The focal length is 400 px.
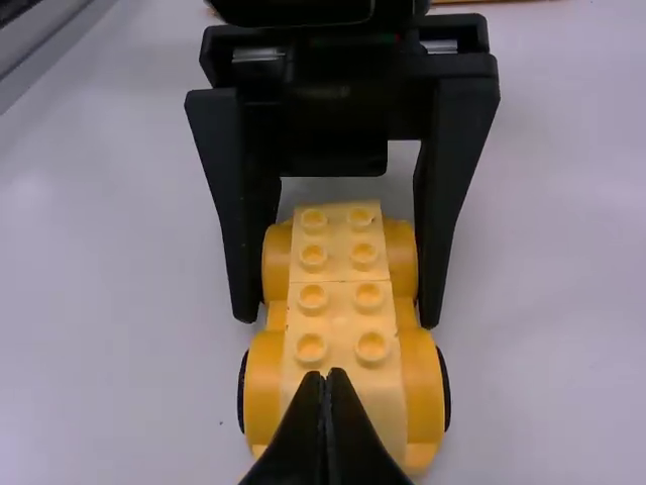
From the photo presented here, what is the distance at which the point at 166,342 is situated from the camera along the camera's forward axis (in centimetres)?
15.4

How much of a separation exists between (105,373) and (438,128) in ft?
0.479

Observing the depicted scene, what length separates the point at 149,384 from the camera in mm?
143

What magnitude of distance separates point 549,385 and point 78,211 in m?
0.230

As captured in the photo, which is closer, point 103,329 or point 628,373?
point 628,373

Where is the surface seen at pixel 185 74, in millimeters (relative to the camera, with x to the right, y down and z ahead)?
(-108, -135, 307)

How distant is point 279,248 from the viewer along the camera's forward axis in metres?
0.136

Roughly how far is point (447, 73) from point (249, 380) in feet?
0.351

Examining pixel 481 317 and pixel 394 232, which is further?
pixel 481 317

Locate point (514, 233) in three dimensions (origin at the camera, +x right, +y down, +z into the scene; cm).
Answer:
(8.7, -0.6, 18.1)

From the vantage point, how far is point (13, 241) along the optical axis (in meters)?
0.196

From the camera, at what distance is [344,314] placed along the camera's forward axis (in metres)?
0.114

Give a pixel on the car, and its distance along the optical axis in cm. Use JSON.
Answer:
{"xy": [339, 303], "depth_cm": 11.6}

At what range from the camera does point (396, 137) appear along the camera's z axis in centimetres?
16.0

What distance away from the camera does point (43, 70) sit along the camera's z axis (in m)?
0.324

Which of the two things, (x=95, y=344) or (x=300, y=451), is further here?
(x=95, y=344)

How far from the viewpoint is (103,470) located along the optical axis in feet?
0.412

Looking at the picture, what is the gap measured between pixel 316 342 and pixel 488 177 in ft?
0.481
